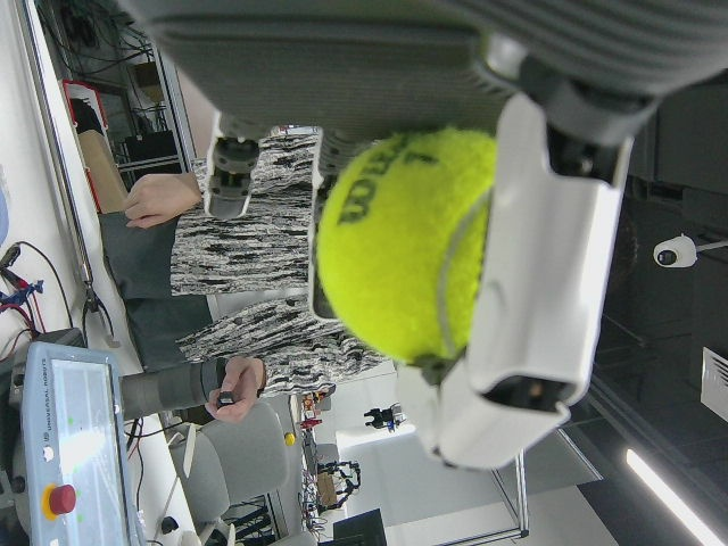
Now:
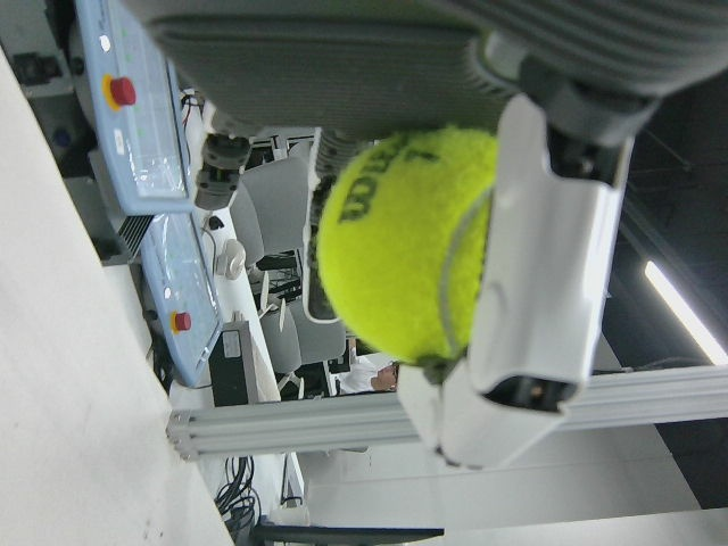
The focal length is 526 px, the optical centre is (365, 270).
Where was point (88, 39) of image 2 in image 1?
[29, 463]
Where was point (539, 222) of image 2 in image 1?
moved
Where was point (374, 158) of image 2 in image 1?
moved
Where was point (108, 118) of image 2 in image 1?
[43, 535]
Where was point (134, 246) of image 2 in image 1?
out of view
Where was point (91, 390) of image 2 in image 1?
out of view
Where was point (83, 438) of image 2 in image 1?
out of view
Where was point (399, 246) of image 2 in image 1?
moved
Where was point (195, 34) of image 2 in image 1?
on the gripper
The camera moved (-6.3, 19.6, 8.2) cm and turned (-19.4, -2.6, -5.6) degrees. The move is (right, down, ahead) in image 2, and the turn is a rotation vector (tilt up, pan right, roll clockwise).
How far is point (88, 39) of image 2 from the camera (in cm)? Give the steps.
Same point in image 1: (29, 463)
Lens distortion: small
With the camera's turn undone = (29, 463) rotated by (19.4, 2.6, 5.6) degrees = (70, 245)
Disparity in y = 245 − 39 = 206 px
Pixels from centre = 245 − 270 = -25 px
Depth = (focal length × move down − pixels from centre × move ahead) ÷ disparity = (526 × 19.6 − (-25) × 8.2) ÷ 206 = (10309.6 − (-205)) ÷ 206 = 10514.6 ÷ 206 = 51.0 cm
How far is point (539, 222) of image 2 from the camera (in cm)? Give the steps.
Same point in image 1: it moved, so can't triangulate
Depth ≈ 7.6 cm
